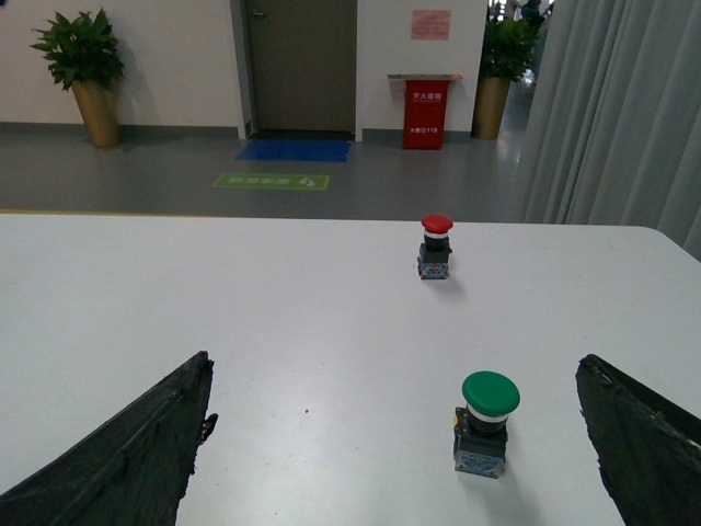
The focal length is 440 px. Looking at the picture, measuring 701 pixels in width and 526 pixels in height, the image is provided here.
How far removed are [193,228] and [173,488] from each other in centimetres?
64.1

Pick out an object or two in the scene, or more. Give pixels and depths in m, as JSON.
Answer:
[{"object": "upright red-capped switch", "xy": [435, 247], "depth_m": 0.526}, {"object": "upright green-capped switch", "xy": [484, 421], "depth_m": 0.282}]

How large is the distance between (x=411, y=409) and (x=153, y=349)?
26.2 cm

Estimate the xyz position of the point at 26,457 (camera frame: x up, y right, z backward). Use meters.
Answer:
(-0.145, -0.249, -0.331)

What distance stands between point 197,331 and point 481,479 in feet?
1.01

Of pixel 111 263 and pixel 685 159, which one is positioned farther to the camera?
pixel 685 159

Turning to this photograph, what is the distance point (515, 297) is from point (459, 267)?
85mm

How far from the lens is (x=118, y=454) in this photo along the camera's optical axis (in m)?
0.07

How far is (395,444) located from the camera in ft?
1.12

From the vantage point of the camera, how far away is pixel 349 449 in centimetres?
33.6

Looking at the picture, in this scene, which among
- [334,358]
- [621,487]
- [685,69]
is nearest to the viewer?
[621,487]

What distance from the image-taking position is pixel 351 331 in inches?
18.19

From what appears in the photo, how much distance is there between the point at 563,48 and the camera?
1.49 m

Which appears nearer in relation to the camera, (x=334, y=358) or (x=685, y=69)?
(x=334, y=358)

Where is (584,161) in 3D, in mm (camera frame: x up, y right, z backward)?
(331, 722, -1342)

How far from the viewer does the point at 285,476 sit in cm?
31.6

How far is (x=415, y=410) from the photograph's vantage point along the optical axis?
0.37 metres

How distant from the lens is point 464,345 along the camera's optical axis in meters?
0.44
